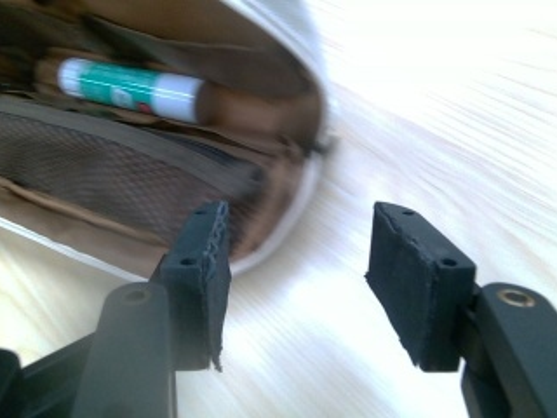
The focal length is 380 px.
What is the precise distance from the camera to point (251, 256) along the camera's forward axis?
0.507ft

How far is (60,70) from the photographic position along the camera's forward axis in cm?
24.2

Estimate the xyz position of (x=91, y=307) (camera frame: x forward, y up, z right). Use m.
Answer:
(0.174, -0.046, -0.088)

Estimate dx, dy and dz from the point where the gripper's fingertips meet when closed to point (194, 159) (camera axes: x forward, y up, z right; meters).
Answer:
(0.045, 0.027, -0.041)

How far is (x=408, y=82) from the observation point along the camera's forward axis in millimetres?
235

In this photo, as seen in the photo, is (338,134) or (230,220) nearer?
(230,220)

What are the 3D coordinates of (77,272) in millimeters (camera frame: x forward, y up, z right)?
(185, -32, -100)

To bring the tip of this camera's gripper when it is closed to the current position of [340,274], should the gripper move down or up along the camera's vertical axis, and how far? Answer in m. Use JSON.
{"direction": "down", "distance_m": 0.023}

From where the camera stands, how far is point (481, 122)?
0.696ft

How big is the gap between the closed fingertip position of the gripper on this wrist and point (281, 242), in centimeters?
7.3

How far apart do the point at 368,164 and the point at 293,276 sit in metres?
0.07

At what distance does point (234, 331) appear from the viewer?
0.16 meters

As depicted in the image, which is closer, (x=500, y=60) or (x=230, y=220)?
(x=230, y=220)

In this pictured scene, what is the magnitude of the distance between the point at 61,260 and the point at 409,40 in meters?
0.25

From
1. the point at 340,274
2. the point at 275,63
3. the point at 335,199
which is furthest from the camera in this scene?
the point at 335,199

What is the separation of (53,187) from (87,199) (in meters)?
0.03

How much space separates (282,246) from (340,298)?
37mm

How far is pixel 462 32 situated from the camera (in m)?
0.26

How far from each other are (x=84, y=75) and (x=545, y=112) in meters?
0.27

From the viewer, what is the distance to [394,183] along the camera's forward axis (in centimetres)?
19.7

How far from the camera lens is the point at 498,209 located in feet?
0.60

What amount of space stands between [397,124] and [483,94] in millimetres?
55

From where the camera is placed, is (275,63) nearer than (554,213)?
Yes

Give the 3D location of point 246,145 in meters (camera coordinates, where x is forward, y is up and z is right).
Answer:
(0.166, 0.028, -0.014)

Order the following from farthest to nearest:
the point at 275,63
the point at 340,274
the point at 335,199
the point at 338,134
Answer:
the point at 338,134 → the point at 335,199 → the point at 340,274 → the point at 275,63

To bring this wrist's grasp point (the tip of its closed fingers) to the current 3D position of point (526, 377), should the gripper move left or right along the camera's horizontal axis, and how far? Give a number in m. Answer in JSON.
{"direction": "right", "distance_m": 0.028}

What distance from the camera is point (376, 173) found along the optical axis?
20.1 centimetres
